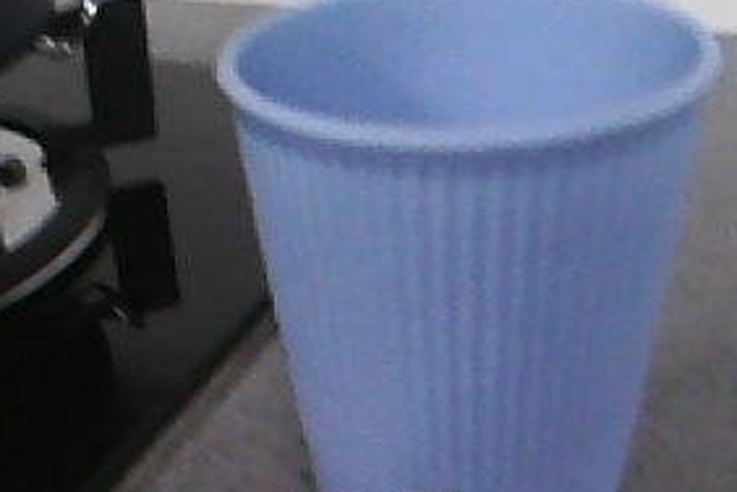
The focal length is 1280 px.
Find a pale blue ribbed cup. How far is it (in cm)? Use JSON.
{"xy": [466, 147], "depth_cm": 18.1}
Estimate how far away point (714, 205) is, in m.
0.401
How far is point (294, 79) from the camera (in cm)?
24.0
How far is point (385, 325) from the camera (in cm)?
20.5
